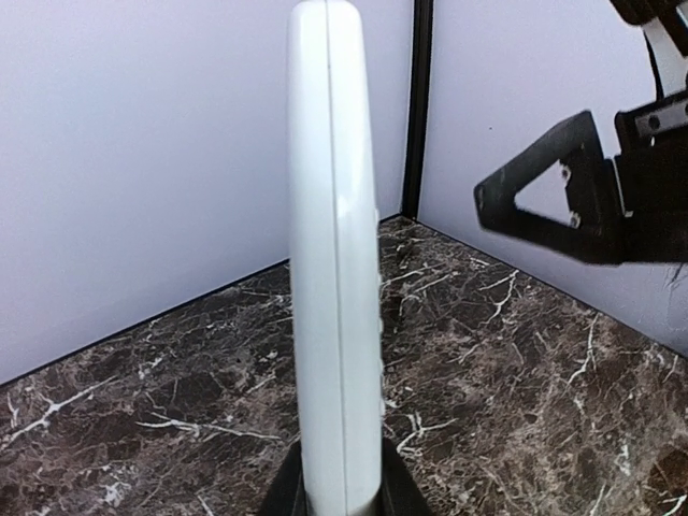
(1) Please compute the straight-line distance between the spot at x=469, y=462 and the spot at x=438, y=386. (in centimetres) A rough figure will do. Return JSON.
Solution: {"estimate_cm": 11}
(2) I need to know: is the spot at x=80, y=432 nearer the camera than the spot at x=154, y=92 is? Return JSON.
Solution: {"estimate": true}
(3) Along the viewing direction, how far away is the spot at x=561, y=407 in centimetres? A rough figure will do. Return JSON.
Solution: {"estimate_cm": 37}
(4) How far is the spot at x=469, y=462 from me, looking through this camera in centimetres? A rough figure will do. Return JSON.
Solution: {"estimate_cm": 32}
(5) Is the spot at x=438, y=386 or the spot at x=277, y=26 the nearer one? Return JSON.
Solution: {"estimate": "spot at x=438, y=386"}
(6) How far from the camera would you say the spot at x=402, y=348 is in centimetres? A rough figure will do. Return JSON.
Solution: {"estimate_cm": 47}
